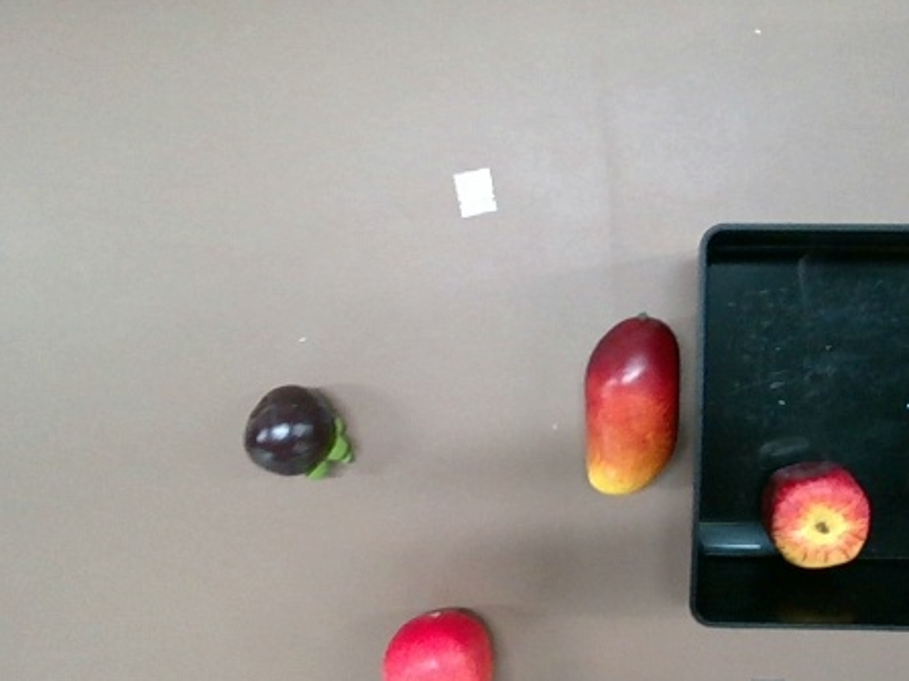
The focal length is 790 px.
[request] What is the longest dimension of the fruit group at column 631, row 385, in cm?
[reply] ~11.6 centimetres
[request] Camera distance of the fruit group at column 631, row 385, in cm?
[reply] ~50.0 centimetres
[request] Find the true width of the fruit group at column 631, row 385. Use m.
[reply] ~0.059 metres
